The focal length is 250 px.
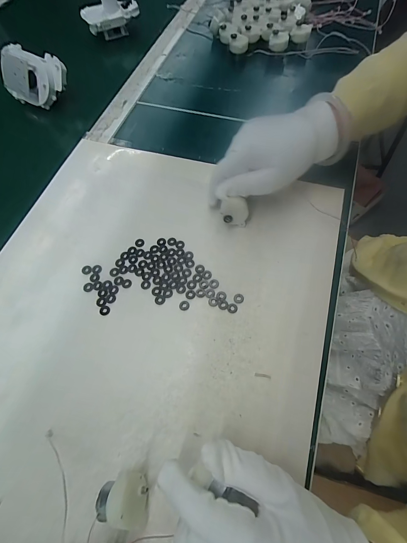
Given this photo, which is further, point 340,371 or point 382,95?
point 340,371

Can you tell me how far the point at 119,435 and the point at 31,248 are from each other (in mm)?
228

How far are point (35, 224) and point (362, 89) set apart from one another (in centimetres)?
39.4

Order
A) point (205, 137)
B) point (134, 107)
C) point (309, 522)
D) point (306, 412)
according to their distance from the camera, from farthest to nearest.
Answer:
1. point (134, 107)
2. point (205, 137)
3. point (306, 412)
4. point (309, 522)

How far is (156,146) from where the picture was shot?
372mm

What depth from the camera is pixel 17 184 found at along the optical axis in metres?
0.868

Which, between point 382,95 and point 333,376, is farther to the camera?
point 333,376

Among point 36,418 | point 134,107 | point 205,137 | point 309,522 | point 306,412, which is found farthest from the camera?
point 134,107

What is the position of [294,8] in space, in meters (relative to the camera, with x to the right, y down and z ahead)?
(0.164, -0.462, 0.443)

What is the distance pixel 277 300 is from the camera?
252 millimetres

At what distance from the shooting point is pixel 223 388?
0.226 metres

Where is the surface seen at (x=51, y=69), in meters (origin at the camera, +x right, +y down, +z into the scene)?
(-0.221, -0.297, 0.400)

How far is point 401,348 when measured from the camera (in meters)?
0.231

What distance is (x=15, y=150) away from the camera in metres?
0.824

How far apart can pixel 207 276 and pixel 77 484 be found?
0.707ft

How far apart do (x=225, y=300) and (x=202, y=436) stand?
12.7 cm

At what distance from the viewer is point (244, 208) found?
0.918 ft

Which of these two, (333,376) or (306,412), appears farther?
(333,376)

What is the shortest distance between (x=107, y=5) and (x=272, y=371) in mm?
668

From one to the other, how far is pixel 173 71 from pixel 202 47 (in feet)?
0.315

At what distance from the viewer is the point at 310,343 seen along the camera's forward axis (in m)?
0.228

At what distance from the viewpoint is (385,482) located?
31.4cm

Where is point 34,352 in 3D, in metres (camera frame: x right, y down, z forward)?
(-0.167, 0.083, 0.260)
